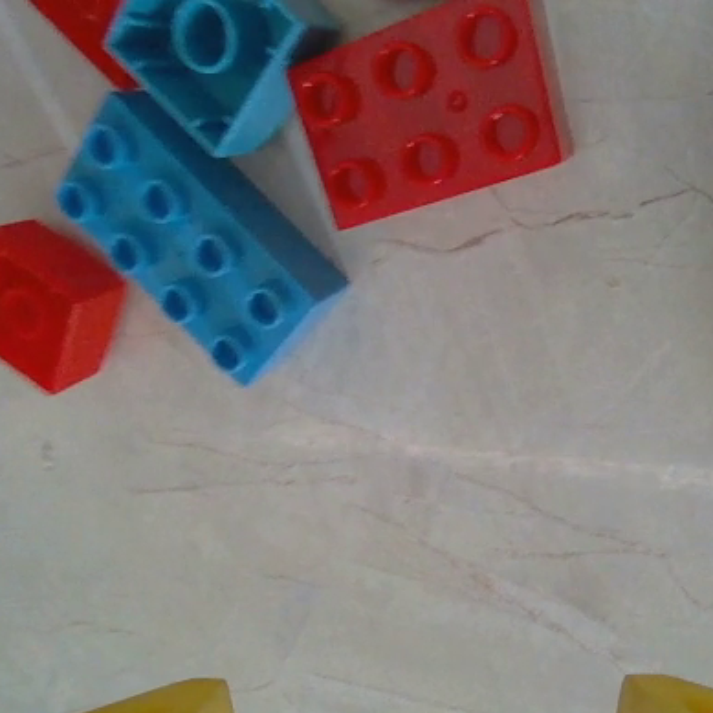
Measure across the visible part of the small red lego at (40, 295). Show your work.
Actual size ~ 3.7 cm
Edges: (7, 363), (70, 237)
Size in the image = sqrt((70 - 7)**2 + (363 - 237)**2) = 141 px
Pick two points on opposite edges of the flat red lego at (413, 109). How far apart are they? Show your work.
Actual size ~ 4.8 cm
Edges: (308, 142), (554, 67)
Size in the image = sqrt((554 - 308)**2 + (142 - 67)**2) = 257 px
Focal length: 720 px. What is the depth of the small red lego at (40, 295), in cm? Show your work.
Distance from the camera = focal length * actual size / size in the image = 720 * 3.7 / 141 = 18.9 cm
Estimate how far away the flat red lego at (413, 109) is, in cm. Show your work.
Distance from the camera = focal length * actual size / size in the image = 720 * 4.8 / 257 = 13.4 cm
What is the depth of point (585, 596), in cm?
19.1
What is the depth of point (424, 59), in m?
0.13
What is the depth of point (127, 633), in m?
0.26
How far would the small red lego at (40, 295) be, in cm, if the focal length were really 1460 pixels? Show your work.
Distance from the camera = focal length * actual size / size in the image = 1460 * 3.7 / 141 = 38.3 cm
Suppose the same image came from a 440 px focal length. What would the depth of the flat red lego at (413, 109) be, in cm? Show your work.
Distance from the camera = focal length * actual size / size in the image = 440 * 4.8 / 257 = 8.2 cm
